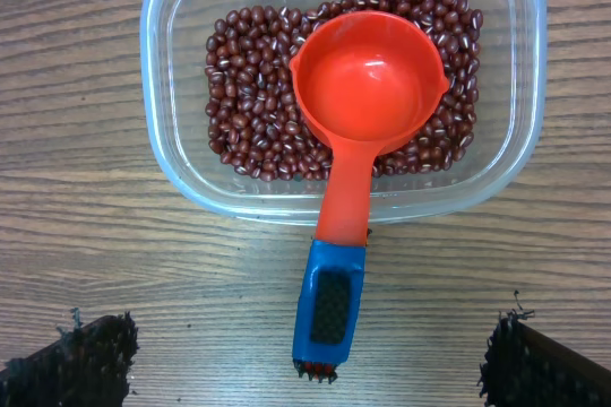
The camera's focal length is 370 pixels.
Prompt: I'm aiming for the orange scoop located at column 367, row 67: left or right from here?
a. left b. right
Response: b

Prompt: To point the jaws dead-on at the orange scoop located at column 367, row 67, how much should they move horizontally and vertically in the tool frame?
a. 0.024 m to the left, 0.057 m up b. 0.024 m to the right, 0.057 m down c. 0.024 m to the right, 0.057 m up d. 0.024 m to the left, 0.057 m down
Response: c

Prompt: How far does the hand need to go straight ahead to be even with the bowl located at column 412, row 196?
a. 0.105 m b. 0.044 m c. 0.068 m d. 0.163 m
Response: c

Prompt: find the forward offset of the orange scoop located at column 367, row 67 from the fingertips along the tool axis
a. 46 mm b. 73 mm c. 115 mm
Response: c

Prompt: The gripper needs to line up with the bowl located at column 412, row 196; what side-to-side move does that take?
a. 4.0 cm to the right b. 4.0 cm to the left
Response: a

